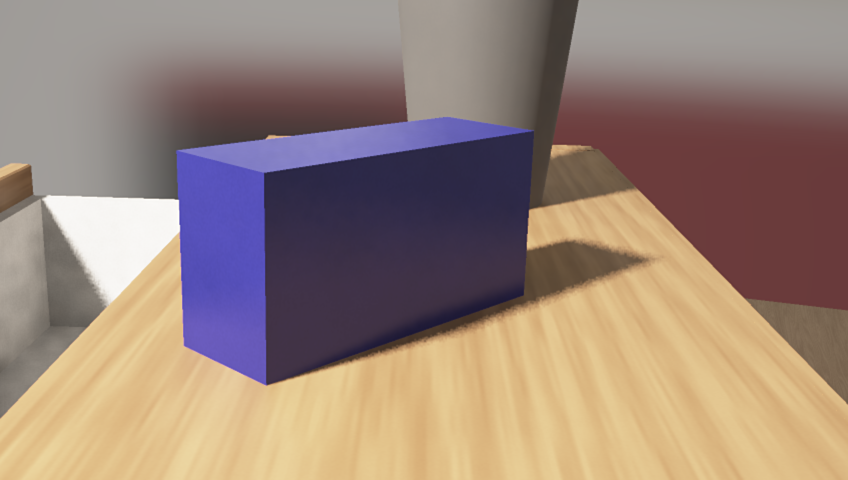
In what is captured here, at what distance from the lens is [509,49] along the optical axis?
38.4 cm

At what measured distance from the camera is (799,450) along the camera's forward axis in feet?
0.690

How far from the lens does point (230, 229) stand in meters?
0.232

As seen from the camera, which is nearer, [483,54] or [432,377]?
[432,377]

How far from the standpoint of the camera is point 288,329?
0.235 metres

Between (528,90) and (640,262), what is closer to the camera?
(640,262)

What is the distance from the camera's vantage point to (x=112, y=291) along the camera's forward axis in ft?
1.870

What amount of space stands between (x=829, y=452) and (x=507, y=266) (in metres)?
0.113

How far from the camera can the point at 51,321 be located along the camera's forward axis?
575 millimetres

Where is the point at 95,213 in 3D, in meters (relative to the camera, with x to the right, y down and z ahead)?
(-0.189, -0.015, 0.557)

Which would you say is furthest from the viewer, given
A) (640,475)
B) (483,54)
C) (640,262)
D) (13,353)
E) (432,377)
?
(13,353)

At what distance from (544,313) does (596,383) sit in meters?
0.051

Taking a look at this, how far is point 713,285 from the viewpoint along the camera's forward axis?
32.2 cm

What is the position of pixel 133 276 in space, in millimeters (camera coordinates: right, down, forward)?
(-170, 21, 568)

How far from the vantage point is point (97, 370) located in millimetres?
239

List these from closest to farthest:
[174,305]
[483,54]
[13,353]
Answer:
1. [174,305]
2. [483,54]
3. [13,353]

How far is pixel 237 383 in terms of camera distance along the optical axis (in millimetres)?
234

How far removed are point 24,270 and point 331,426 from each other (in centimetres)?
38.0

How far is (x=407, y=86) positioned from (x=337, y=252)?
0.611 ft

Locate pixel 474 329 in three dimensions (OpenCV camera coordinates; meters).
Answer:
(0.014, 0.025, 0.275)

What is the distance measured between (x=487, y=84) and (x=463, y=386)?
181mm

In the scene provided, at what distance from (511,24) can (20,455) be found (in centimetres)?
25.2

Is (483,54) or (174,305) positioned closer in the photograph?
(174,305)
